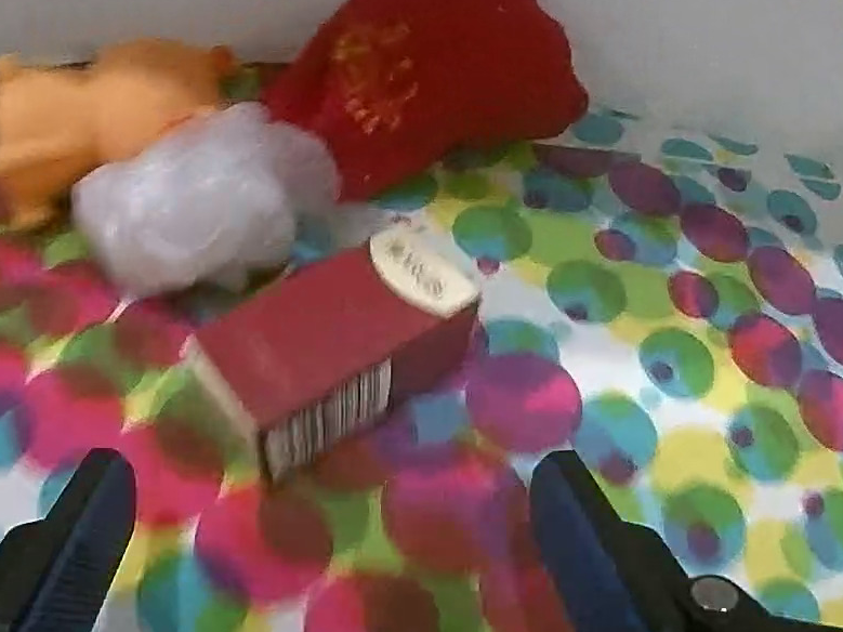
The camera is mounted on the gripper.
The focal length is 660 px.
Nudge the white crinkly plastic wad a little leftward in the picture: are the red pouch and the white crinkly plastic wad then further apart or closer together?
further apart

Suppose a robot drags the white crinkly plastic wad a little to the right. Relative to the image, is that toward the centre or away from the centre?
toward the centre

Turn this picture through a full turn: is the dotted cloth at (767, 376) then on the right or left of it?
right

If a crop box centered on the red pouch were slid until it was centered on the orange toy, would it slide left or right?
left

